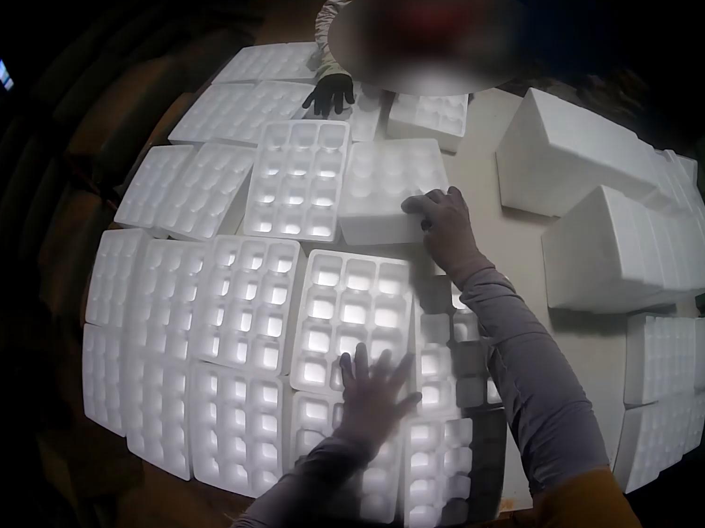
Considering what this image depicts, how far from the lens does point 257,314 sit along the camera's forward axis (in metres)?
0.474

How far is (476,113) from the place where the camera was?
0.721 metres

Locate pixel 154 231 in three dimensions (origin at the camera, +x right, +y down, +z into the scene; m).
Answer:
(-0.453, -0.074, 0.537)

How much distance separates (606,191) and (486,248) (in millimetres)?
304

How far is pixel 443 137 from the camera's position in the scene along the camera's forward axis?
615 mm

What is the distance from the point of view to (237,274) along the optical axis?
1.636 ft

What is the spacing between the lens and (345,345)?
0.503 meters

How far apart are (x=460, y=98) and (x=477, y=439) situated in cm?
76.9

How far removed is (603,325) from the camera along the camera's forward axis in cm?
49.8

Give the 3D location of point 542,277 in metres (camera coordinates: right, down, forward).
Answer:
(0.428, 0.030, 0.550)

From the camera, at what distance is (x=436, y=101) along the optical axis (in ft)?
2.024

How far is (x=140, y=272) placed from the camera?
0.503 metres

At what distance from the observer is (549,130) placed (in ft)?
1.273

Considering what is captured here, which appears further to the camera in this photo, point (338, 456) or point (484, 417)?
point (484, 417)

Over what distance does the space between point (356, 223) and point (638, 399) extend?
790mm

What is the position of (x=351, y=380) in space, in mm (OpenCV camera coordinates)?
(-5, 183, 428)

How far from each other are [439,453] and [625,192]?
59.9 cm

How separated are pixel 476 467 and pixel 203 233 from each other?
672 mm

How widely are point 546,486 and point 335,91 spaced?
2.450 ft
